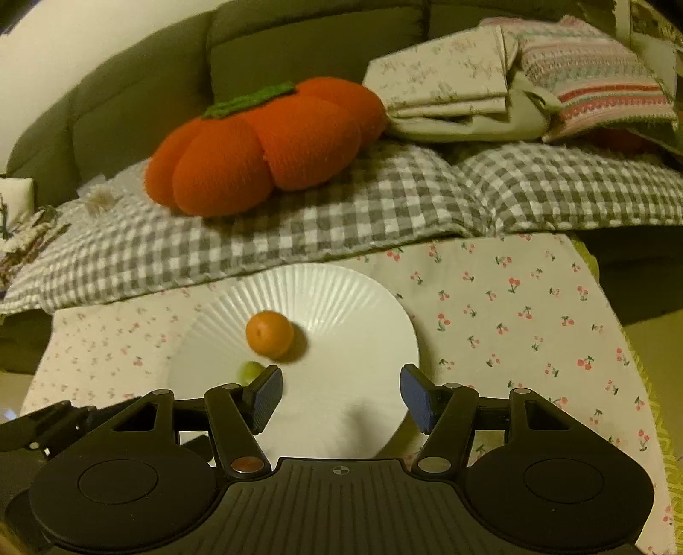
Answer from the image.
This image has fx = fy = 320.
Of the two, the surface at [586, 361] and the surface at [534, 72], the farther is the surface at [534, 72].
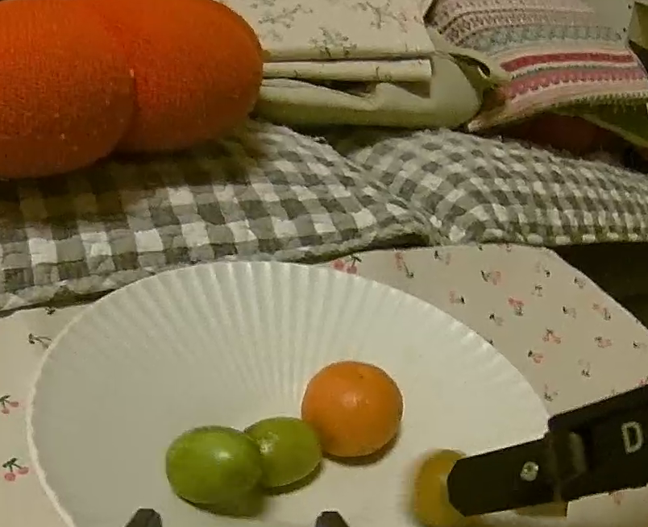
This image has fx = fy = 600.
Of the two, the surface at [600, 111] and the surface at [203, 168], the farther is the surface at [600, 111].
